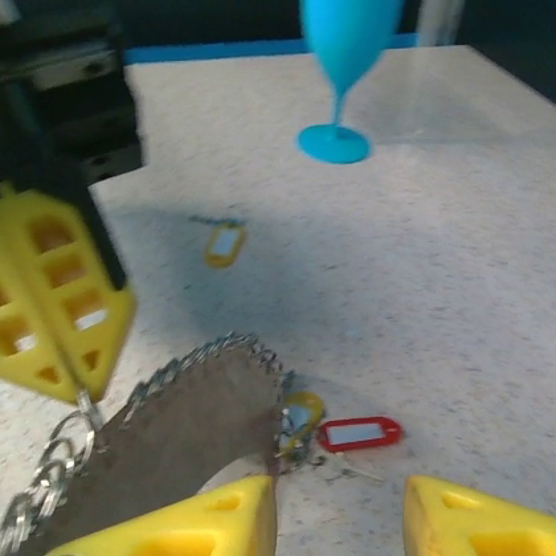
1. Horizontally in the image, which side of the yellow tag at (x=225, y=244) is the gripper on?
right
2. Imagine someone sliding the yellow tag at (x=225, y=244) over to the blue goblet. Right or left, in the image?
right
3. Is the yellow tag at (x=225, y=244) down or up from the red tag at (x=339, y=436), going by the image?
up
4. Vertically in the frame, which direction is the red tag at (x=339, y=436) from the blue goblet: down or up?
down
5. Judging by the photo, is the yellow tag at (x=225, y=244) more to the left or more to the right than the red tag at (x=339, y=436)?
left
